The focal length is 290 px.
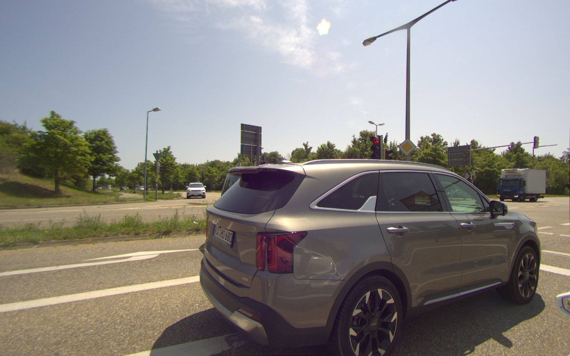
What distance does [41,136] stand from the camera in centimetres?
2502

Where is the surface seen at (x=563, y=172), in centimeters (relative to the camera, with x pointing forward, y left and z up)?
(6795, -6414, 167)

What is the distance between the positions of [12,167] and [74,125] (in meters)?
7.07

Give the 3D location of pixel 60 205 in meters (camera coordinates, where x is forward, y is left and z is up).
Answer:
(15.57, 12.06, -1.29)

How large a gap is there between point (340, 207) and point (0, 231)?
8112mm

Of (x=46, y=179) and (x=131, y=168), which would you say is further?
(x=131, y=168)

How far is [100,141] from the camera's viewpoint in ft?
113

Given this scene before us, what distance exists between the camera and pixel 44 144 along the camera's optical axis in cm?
2524

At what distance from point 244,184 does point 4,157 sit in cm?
3577

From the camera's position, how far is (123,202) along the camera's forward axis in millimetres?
18051

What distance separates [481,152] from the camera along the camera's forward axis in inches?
2328

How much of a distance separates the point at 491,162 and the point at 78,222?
65242 millimetres

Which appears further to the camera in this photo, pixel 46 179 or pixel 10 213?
pixel 46 179

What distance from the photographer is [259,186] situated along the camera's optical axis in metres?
2.25

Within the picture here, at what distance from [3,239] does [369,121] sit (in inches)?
1111

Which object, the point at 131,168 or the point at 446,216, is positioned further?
the point at 131,168

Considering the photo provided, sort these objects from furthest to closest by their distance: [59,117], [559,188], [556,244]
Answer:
[559,188], [59,117], [556,244]

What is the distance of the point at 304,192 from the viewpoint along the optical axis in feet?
7.57

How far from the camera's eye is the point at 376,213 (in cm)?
251

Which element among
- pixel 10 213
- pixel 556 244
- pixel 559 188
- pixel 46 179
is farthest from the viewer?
pixel 559 188

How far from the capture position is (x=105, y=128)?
35674 mm

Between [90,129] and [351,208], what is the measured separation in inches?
1644

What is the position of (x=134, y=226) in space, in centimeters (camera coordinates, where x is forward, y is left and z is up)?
(765, 400, -117)
